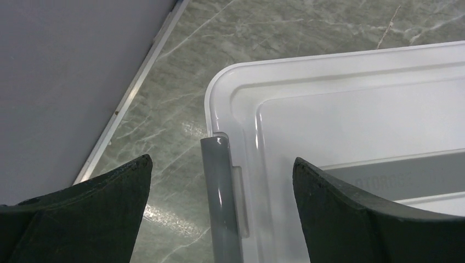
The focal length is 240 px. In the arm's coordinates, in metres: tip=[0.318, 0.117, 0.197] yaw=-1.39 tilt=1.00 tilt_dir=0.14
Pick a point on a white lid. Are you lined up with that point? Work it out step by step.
White lid: at (349, 109)
Spot straight below the gripper: (221, 160)
Offset right in the picture ≈ 0.099 m
Offset up in the picture ≈ 0.041 m
Picture right, in the arm's axes = (cos(yaw), sin(yaw)) = (cos(-1.39), sin(-1.39)) = (0.180, -0.984)
Picture up, in the arm's axes = (-sin(yaw), cos(yaw)) = (0.984, 0.180)
Move = offset right · picture right + offset up · picture up = 0.099 · (0.180, -0.984) + 0.041 · (0.984, 0.180) = (0.058, -0.090) m
Goal = tip + move = (0.318, 0.117) + (0.058, -0.090) = (0.376, 0.027) m
Distance to move = √(0.058² + (-0.090)²) = 0.107 m
Lined up (within 0.02 m)? 0.107 ≥ 0.02, so no
